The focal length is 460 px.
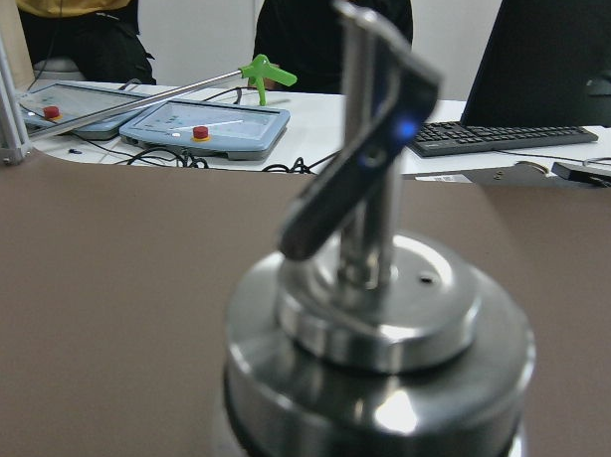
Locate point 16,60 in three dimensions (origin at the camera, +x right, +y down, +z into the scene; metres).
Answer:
(-0.724, -0.423, 1.142)

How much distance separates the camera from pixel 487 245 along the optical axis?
485 millimetres

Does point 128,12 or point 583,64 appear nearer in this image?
point 583,64

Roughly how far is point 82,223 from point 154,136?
0.417 meters

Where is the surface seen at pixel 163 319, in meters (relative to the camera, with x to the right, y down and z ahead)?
(-0.115, 0.074, 0.372)

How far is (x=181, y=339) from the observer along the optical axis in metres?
0.355

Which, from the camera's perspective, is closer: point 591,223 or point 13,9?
point 591,223

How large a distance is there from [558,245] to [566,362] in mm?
174

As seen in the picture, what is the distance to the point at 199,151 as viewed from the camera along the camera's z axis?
83.2 centimetres

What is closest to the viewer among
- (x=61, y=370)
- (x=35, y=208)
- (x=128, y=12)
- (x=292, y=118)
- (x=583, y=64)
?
(x=61, y=370)

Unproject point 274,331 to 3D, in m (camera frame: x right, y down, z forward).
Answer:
(-0.013, 0.041, 0.185)

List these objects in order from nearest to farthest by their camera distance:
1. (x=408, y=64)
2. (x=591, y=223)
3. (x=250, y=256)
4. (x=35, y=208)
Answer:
(x=408, y=64) < (x=250, y=256) < (x=35, y=208) < (x=591, y=223)

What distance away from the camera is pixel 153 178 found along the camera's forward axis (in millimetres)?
566

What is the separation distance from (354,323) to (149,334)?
0.244 meters

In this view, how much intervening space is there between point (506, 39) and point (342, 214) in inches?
22.17

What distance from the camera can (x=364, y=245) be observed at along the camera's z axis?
17.2cm

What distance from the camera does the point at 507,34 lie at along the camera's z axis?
0.595 meters

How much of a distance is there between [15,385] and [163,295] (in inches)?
4.84

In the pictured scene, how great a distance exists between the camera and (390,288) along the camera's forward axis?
17.6 centimetres

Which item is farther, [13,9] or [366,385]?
[13,9]

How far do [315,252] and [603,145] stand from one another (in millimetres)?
1088

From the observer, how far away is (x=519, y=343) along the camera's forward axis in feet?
0.610

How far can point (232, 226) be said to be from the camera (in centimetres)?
48.9
